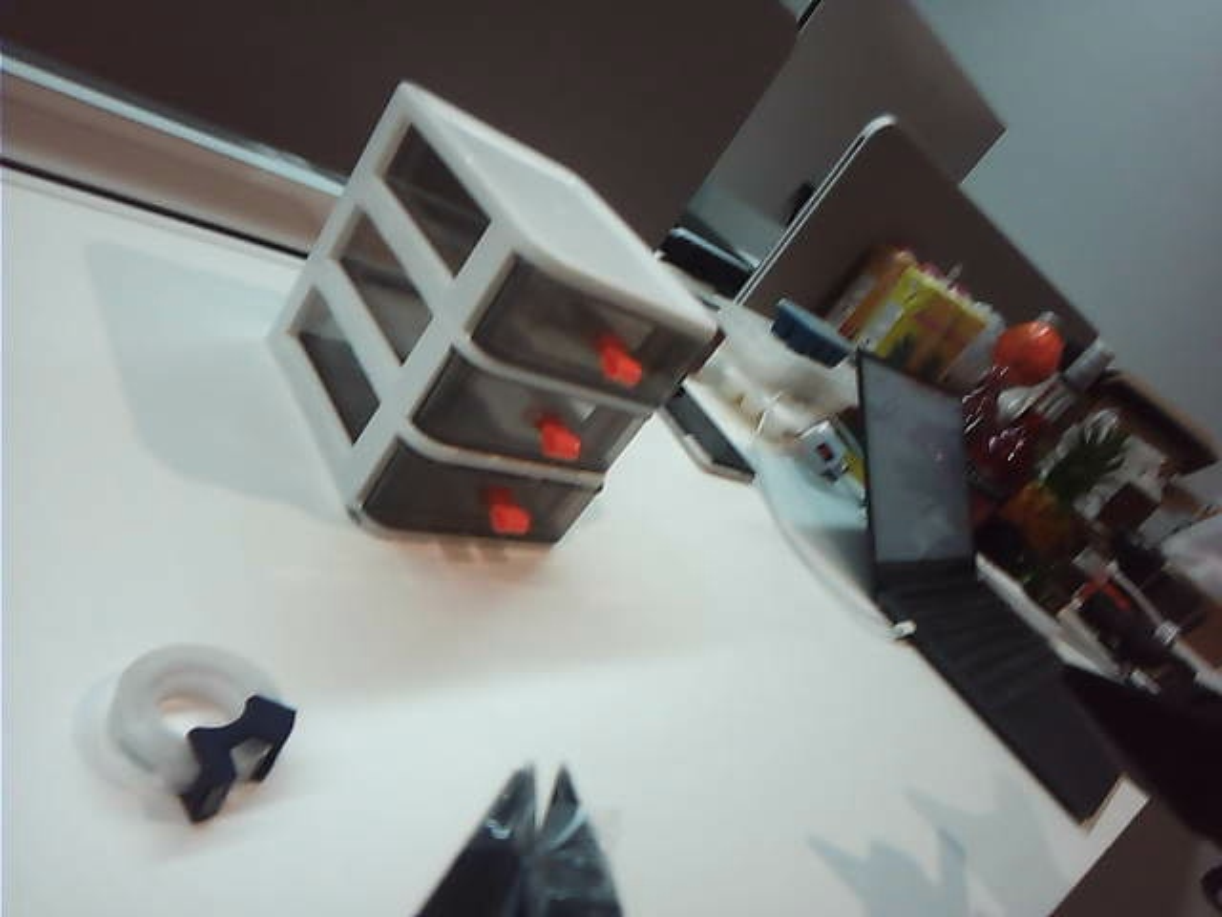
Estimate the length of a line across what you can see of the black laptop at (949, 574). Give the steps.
Real size ≈ 38.1 cm
Edges: (859, 364), (1038, 780)
Size in the image = √((1038 − 859)² + (780 − 364)²) = 453 px
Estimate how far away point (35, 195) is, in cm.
45.8
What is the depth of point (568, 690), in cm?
41.0
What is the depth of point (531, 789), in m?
0.35
